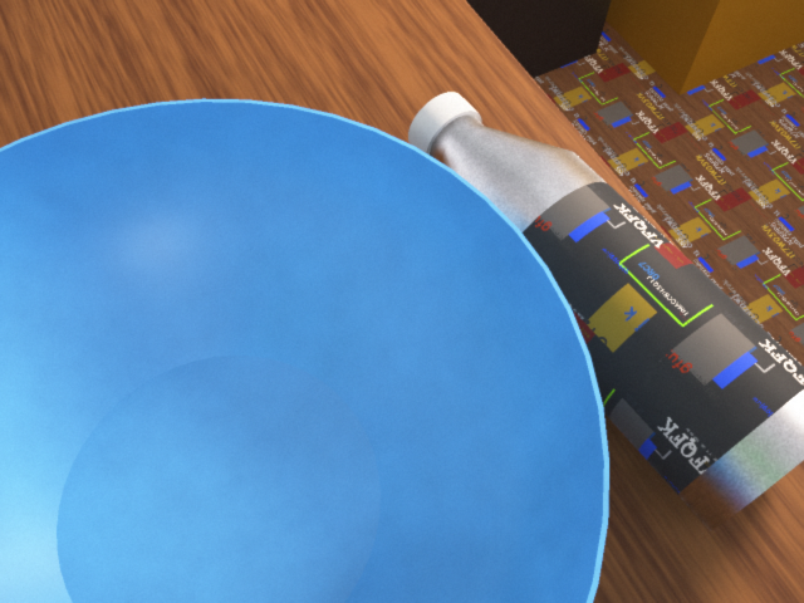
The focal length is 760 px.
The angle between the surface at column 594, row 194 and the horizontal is 18 deg.
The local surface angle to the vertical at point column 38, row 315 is 47 deg.
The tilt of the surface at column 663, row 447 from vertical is 14 deg.
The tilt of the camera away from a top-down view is 30 deg.
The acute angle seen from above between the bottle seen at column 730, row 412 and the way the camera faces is 35 deg.
